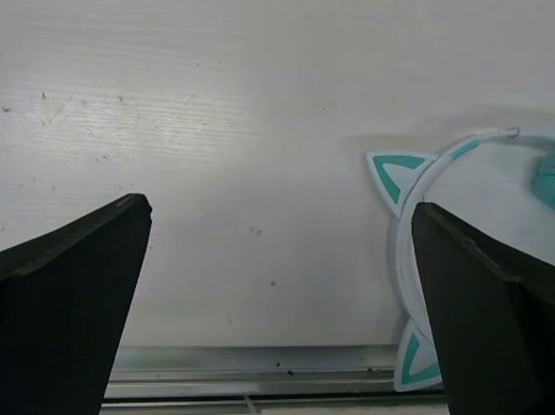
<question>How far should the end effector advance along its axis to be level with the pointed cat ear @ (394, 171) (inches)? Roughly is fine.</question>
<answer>5 in</answer>
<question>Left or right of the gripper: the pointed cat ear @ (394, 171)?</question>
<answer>right</answer>
